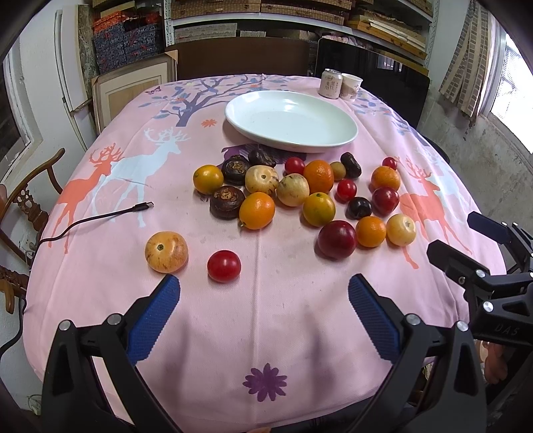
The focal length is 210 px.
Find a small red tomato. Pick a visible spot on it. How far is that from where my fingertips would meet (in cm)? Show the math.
Where the fingertips would meet: at (263, 272), depth: about 13.1 cm
Small red tomato: at (224, 265), depth: about 17.3 cm
Forward = object depth - fingertip depth = 17.3 - 13.1 = 4.2 cm
Right of the fingertips: about -3.4 cm
Down from the fingertips: about 0.6 cm
Straight-line distance = sqrt(forward^2 + right^2 + down^2) = sqrt(4.2^2 + (-3.4)^2 + 0.6^2) = 5.4 cm
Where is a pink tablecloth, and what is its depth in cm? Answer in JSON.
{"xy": [266, 333], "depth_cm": 15.7}
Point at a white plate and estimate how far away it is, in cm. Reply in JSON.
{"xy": [343, 128], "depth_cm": 36.0}
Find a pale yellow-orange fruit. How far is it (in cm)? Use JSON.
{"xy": [167, 252], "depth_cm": 17.3}
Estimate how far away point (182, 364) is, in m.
0.132
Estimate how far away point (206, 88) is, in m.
0.520
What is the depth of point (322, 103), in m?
0.410
